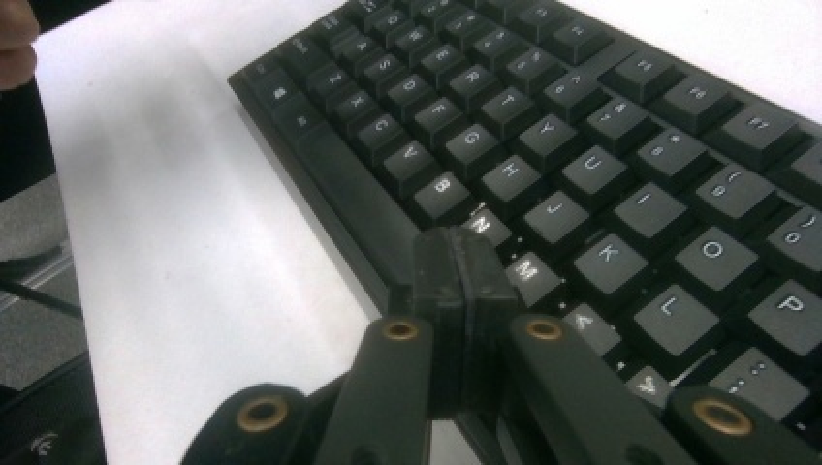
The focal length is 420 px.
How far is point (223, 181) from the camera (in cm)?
18.4
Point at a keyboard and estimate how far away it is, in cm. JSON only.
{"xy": [483, 115], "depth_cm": 14.4}
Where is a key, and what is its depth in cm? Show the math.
Pixel: (760, 132)
Edges: (738, 114), (776, 158)
Span in pixels = √((776 - 738)² + (158 - 114)²) = 58 px
Actual span ≈ 1.6 cm
Distance from the camera = focal length · actual span / span in pixels = 420 · 1.6 / 58 = 11.6 cm
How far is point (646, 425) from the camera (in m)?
0.05
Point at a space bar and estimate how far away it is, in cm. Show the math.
Pixel: (380, 227)
Edges: (330, 227), (382, 190)
Span in pixels = √((382 - 330)² + (227 - 190)²) = 64 px
Actual span ≈ 2.2 cm
Distance from the camera = focal length · actual span / span in pixels = 420 · 2.2 / 64 = 14.4 cm
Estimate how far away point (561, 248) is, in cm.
11.2
